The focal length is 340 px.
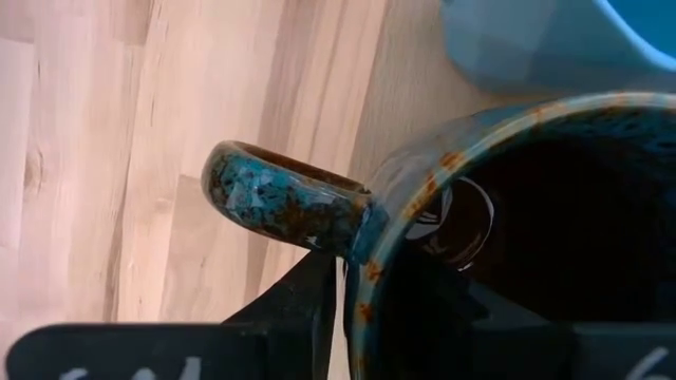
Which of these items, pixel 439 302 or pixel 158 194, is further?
pixel 158 194

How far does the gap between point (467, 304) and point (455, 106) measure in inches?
11.09

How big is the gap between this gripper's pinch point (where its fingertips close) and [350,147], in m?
0.217

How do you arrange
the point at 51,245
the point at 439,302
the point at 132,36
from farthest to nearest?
the point at 51,245 > the point at 132,36 > the point at 439,302

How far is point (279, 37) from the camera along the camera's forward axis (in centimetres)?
30.0

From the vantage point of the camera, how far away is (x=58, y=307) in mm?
336

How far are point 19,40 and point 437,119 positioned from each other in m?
0.374

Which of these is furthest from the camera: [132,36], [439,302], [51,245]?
[51,245]

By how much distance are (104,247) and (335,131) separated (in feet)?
0.814

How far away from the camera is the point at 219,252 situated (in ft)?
1.086

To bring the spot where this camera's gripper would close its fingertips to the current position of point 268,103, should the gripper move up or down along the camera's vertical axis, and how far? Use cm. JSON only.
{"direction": "up", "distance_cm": 9.9}

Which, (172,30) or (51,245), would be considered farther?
(51,245)

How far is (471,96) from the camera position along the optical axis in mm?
311

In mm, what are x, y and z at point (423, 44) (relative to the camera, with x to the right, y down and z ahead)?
(78, -132, 304)

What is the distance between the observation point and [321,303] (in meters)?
0.070

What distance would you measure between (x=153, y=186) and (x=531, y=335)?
33.8 centimetres

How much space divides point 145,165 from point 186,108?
0.217ft

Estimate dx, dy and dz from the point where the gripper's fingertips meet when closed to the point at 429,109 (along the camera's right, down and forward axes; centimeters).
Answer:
(7.6, -9.5, 20.4)

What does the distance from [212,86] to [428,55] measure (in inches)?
7.66

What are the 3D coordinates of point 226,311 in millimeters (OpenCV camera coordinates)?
(-109, 119, 342)

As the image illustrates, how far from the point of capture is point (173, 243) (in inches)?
12.92

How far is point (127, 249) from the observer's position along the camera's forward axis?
328 mm

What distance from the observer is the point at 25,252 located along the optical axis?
0.326m

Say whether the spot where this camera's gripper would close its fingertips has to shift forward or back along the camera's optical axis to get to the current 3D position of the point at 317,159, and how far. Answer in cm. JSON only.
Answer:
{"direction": "forward", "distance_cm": 21.0}

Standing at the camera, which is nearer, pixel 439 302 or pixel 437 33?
pixel 439 302

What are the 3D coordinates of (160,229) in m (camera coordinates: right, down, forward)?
(-0.167, 0.035, 0.326)

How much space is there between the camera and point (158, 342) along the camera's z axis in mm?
36
